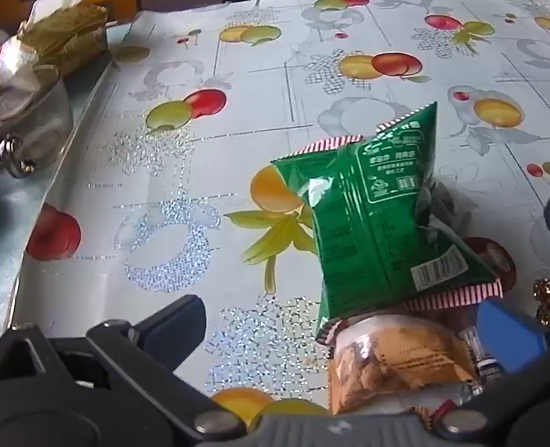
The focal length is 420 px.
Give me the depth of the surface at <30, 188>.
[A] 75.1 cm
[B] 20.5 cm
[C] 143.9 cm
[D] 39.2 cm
[D]

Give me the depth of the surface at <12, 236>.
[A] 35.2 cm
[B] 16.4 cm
[A]

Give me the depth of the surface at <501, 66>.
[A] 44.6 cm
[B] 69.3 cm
[A]

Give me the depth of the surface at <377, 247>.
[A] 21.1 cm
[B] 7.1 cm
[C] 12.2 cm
[A]

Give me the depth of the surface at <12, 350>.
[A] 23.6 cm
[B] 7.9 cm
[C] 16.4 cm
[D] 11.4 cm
[B]

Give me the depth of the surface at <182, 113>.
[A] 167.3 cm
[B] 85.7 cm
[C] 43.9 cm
[C]

